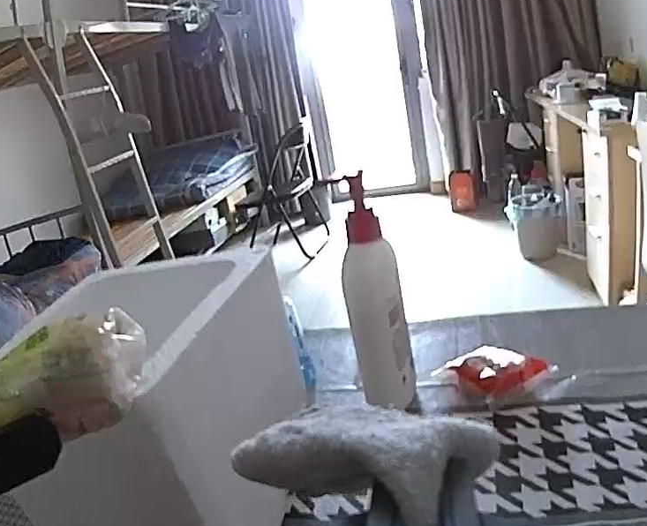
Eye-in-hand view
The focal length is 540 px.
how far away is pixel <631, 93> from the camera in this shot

The depth of pixel <631, 93> is 2.39 m.

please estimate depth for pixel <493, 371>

Relative to the camera, pixel <493, 371> sits at a depth of 0.41 m.

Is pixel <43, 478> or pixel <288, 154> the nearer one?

Weighing pixel <43, 478> against pixel <288, 154> for camera distance, the nearer is pixel <43, 478>.

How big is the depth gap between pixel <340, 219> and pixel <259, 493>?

The difference in camera distance, pixel <340, 219> minus pixel <259, 493>, is 3.37 m.

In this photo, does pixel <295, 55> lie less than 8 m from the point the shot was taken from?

Yes

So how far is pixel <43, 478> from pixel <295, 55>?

Going straight from pixel <43, 478> to pixel <295, 55> covers 3.73 m.

